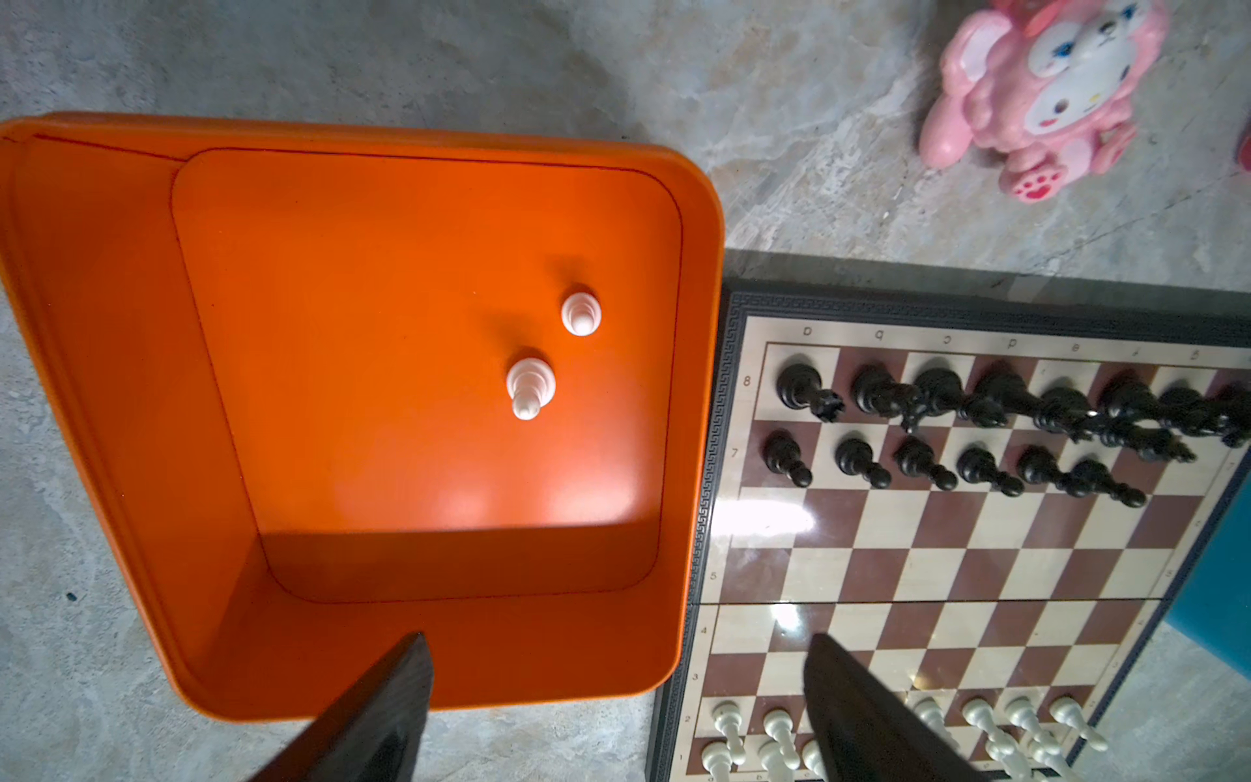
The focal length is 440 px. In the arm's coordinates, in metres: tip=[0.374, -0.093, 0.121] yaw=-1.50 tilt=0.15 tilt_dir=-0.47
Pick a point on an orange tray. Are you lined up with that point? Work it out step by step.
Orange tray: pixel (101, 352)
Where the gripper would land: (592, 438)
Offset right in the image ≈ -0.145 m
Offset up in the image ≈ 0.050 m
Image right, in the arm's axes = (cos(yaw), sin(yaw)) = (cos(-1.50), sin(-1.50)) = (0.071, -0.997)
Image up, in the arm's axes = (-sin(yaw), cos(yaw)) = (0.997, 0.071)
Move = offset right · image right + offset up · image up = -0.145 · (0.071, -0.997) + 0.050 · (0.997, 0.071) = (0.040, 0.148) m
New position = tip + move = (0.374, -0.093) + (0.040, 0.148) = (0.414, 0.055) m
Distance to move = √(0.040² + 0.148²) = 0.153 m
Lined up (within 0.02 m)? 0.153 ≥ 0.02, so no
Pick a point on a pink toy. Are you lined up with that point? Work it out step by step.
Pink toy: pixel (1043, 88)
Where the gripper would land: (592, 438)
Offset right in the image ≈ 0.140 m
Offset up in the image ≈ 0.119 m
Image right, in the arm's axes = (cos(yaw), sin(yaw)) = (cos(-1.50), sin(-1.50)) = (0.071, -0.997)
Image up, in the arm's axes = (-sin(yaw), cos(yaw)) = (0.997, 0.071)
Move = offset right · image right + offset up · image up = 0.140 · (0.071, -0.997) + 0.119 · (0.997, 0.071) = (0.129, -0.131) m
New position = tip + move = (0.374, -0.093) + (0.129, -0.131) = (0.503, -0.224) m
Distance to move = √(0.129² + (-0.131)²) = 0.184 m
Lined up (within 0.02 m)? 0.184 ≥ 0.02, so no
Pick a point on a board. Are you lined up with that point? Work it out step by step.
Board: pixel (949, 548)
Where the gripper would land: (592, 438)
Offset right in the image ≈ 0.177 m
Offset up in the image ≈ -0.059 m
Image right, in the arm's axes = (cos(yaw), sin(yaw)) = (cos(-1.50), sin(-1.50)) = (0.071, -0.997)
Image up, in the arm's axes = (-sin(yaw), cos(yaw)) = (0.997, 0.071)
Move = offset right · image right + offset up · image up = 0.177 · (0.071, -0.997) + (-0.059) · (0.997, 0.071) = (-0.046, -0.181) m
New position = tip + move = (0.374, -0.093) + (-0.046, -0.181) = (0.328, -0.274) m
Distance to move = √((-0.046)² + (-0.181)²) = 0.187 m
Lined up (within 0.02 m)? 0.187 ≥ 0.02, so no
